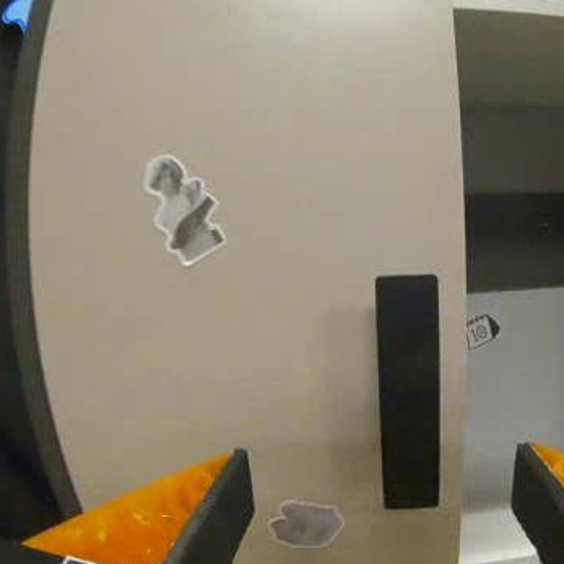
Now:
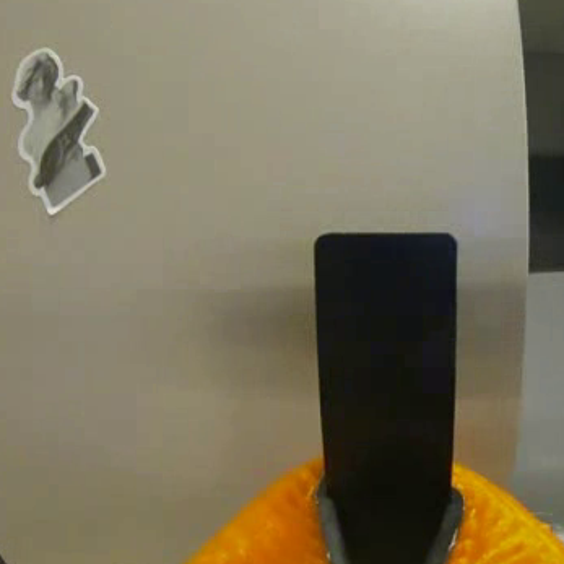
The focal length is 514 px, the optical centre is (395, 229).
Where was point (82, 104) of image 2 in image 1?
[205, 197]
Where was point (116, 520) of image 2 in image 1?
hidden
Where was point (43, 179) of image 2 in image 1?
[177, 243]
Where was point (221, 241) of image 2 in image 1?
[304, 282]
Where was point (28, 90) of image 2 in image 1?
[158, 183]
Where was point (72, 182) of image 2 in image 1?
[201, 246]
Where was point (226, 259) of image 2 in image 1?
[307, 293]
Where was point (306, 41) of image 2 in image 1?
[352, 153]
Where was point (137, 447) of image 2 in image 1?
[240, 421]
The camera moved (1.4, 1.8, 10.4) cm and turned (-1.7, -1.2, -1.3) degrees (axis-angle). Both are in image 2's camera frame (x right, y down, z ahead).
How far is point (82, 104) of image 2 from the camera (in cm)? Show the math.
Match in image 1: (205, 197)
Lens distortion: too large to triangulate
Estimated depth ≈ 15.1 cm
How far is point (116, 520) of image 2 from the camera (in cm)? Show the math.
Match in image 1: hidden, so can't triangulate
Estimated depth ≈ 16.3 cm
